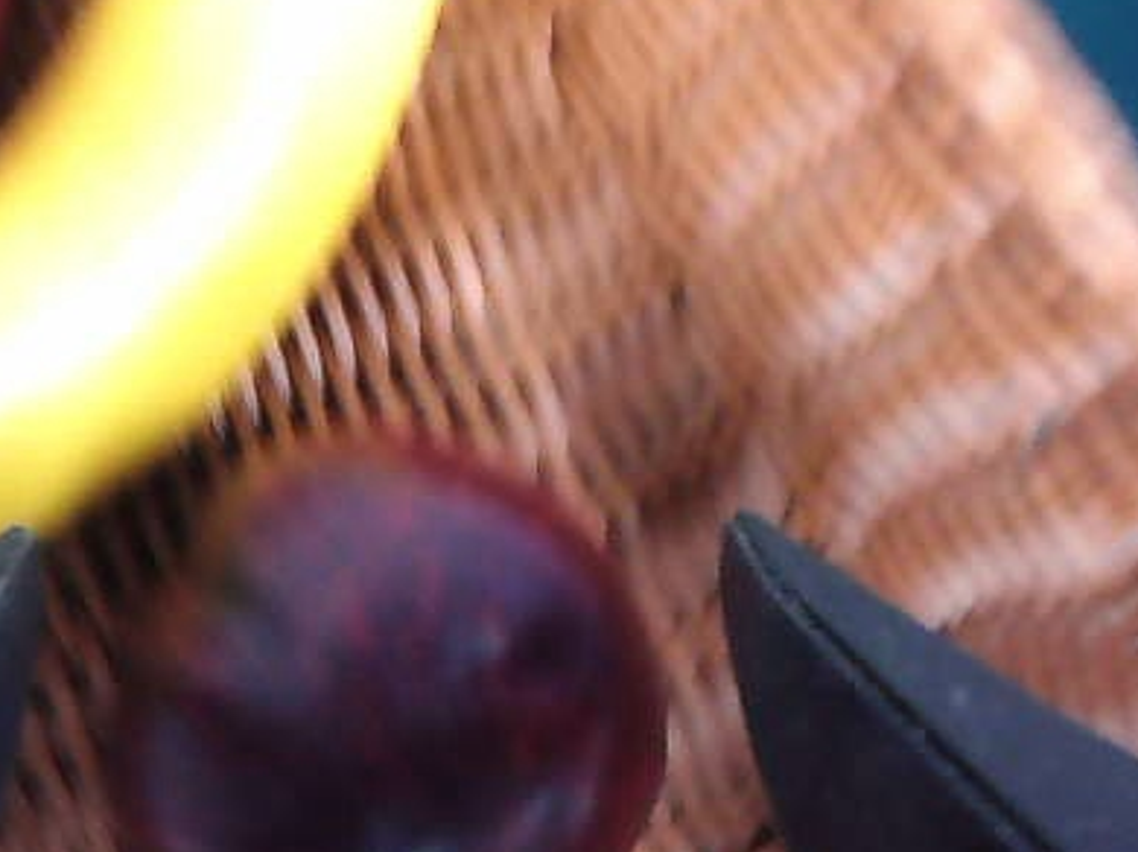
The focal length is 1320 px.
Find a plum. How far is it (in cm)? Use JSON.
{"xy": [386, 733], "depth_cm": 12.3}
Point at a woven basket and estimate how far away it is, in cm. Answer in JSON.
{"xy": [763, 217], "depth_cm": 17.7}
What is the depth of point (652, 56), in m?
0.188
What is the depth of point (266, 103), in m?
0.156
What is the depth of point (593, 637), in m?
0.135
